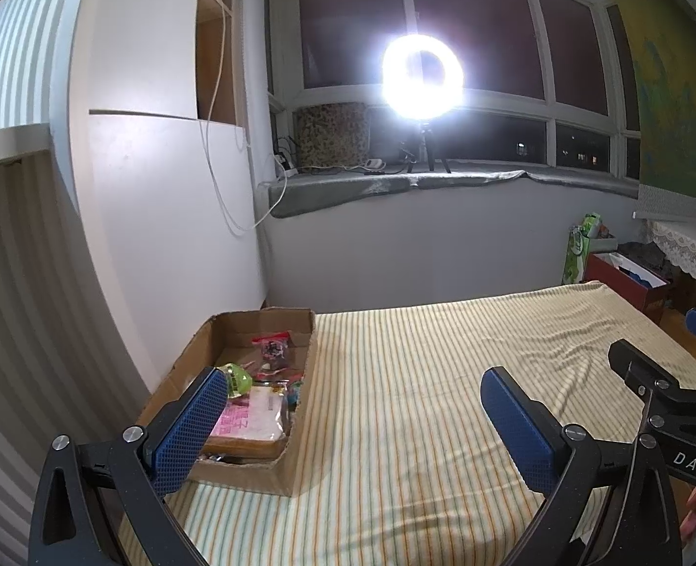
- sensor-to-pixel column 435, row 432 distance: 27.6 cm
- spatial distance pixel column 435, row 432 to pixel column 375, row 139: 142.3 cm
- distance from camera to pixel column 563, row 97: 126.2 cm
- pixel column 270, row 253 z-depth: 89.8 cm
